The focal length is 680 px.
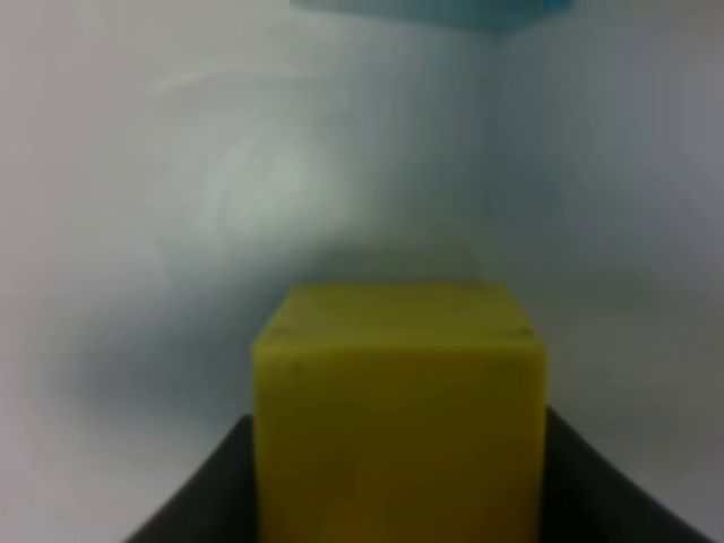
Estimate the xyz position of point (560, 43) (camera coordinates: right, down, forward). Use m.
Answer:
(0.037, -0.043, 0.127)

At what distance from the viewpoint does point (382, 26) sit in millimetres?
128

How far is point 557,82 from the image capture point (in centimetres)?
12.9

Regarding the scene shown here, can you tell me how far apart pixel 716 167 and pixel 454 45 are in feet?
0.180

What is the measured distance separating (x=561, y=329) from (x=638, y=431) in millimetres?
34

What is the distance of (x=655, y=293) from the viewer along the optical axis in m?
0.136

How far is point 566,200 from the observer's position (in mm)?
133

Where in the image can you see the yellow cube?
(398,413)

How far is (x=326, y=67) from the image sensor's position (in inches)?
5.12

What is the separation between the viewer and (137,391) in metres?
0.145

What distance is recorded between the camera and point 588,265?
13.5 centimetres

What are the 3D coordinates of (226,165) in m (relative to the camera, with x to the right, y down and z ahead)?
(-0.026, -0.022, 0.134)

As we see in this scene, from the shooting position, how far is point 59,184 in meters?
0.136

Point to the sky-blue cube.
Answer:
(430,9)

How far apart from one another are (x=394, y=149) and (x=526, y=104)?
26 mm

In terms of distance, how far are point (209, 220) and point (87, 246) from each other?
0.026 m
